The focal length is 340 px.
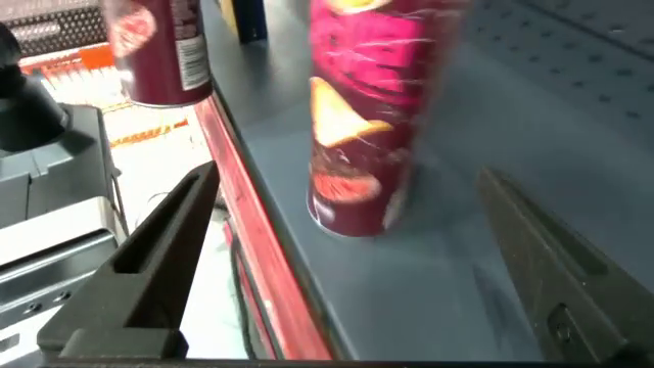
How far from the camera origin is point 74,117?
451mm

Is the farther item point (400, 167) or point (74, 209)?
point (74, 209)

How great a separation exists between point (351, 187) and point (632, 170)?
25.5cm

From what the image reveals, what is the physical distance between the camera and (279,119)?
31.1 centimetres

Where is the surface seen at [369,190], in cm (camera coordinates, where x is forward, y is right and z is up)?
(18.1, 2.5, -0.4)

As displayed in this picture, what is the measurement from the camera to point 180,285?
8.9 centimetres

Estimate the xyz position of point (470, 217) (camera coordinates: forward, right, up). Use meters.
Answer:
(0.242, 0.107, -0.024)

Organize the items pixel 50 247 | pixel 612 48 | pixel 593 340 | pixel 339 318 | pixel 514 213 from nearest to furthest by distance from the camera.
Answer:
pixel 593 340, pixel 514 213, pixel 339 318, pixel 612 48, pixel 50 247

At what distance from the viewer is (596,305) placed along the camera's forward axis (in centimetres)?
6.8

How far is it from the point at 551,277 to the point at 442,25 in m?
0.089

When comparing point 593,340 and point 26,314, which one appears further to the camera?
point 26,314

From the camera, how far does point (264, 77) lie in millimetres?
357

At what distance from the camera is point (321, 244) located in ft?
0.742

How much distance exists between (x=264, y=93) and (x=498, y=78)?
248 millimetres

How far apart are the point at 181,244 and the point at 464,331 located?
170mm

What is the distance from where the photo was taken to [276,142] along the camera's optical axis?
289mm

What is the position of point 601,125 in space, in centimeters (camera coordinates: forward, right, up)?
(28.8, 24.2, 5.1)

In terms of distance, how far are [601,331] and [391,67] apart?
101mm

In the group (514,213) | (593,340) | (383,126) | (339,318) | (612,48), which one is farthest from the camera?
(612,48)

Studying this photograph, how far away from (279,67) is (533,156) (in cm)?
26.6

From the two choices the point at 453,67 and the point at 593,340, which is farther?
the point at 453,67

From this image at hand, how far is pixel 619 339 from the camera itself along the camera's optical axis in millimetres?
62

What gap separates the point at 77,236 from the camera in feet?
1.120
